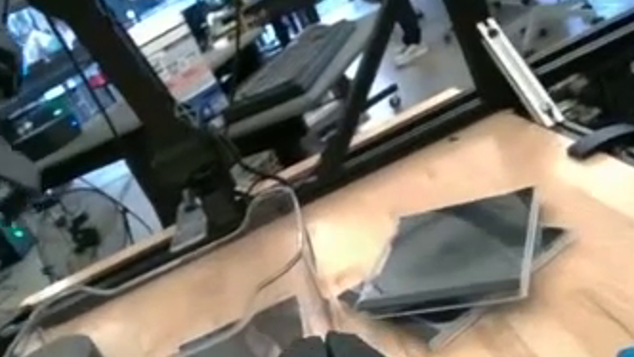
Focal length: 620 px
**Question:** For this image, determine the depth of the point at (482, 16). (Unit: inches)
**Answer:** 28.7 inches

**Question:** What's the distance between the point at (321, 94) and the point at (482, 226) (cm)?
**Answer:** 52.6 centimetres

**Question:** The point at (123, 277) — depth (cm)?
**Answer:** 76.8 centimetres

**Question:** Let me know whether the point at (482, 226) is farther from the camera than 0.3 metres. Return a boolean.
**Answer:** True

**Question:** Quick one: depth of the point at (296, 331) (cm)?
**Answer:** 50.0 centimetres

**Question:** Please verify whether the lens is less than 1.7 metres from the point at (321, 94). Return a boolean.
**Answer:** True

